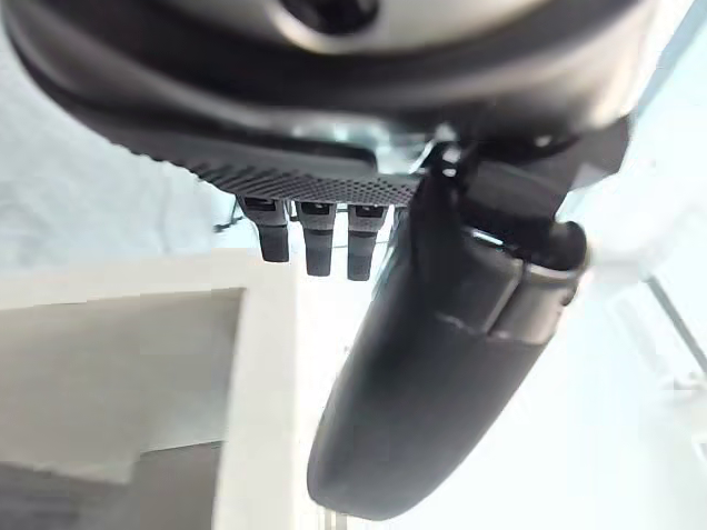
What's the camera depth reading for the point at <295, 178>? Measure in cm. Roughly is fine. Just the number.
7
Is the point at <101, 111> nearer than 3 cm to the camera or not?
No.
distance from camera to the point at <389, 402>? Measure in cm. Roughly is fine. Just the number.
6
I'd like the distance from the camera to the point at <584, 430>. Measure in cm. Roughly is fine. Just the number.
137
Estimate depth: the point at <405, 199>. Measure in cm. Roughly is fine. Just the number.
8
i need the depth for the point at <376, 301>
Measure in cm. Roughly is fine. Just the number.
7
In this picture, how far from the camera is the point at <107, 28>? Measure in cm. Roughly is fine. Just the number.
5
